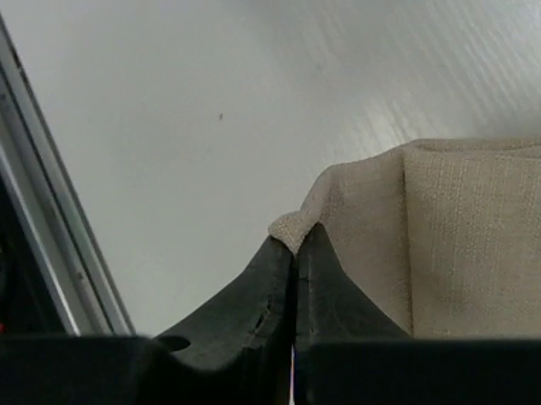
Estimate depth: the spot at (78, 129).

The spot at (78, 129) has a depth from the camera of 31.0 centimeters.

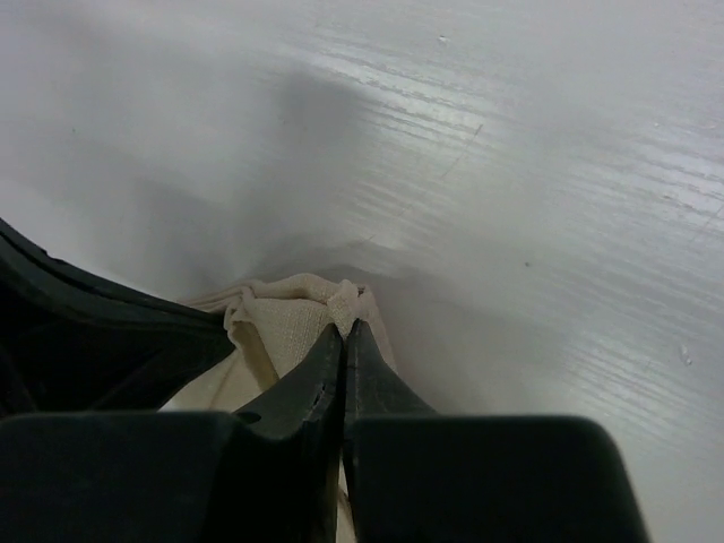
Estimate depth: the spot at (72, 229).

The spot at (72, 229) has a depth from the camera of 24.4 centimeters.

